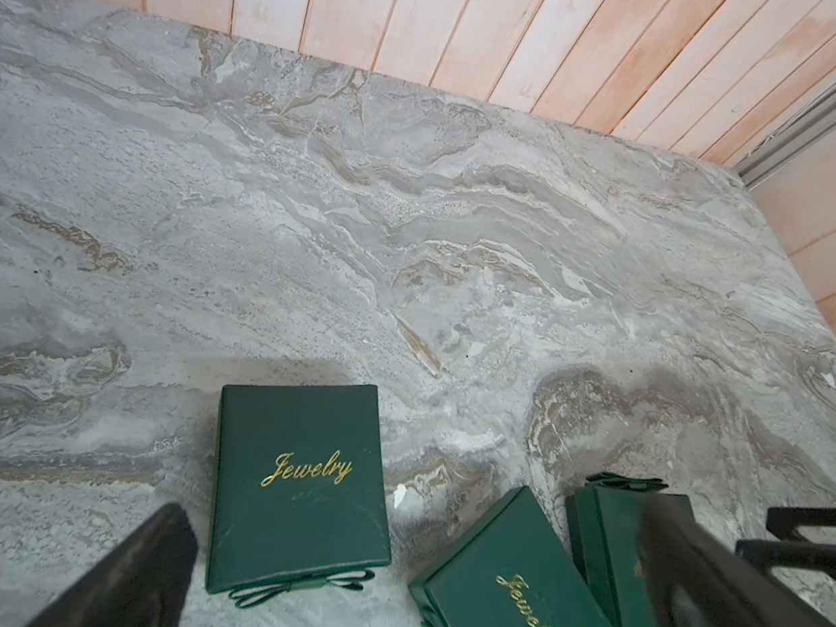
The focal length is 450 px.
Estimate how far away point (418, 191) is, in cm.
40.2
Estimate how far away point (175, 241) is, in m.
0.295
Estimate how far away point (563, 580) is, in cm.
25.3
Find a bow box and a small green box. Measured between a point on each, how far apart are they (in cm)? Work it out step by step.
Bow box: pixel (298, 519), depth ≈ 21.4 cm
Small green box: pixel (602, 511), depth ≈ 28.1 cm
Gap across the image ≈ 17.5 cm
Depth gap = 28.1 − 21.4 = 6.7 cm
Distance = √(gap across the image² + depth gap²) = √(17.5² + 6.7²) = 18.7 cm
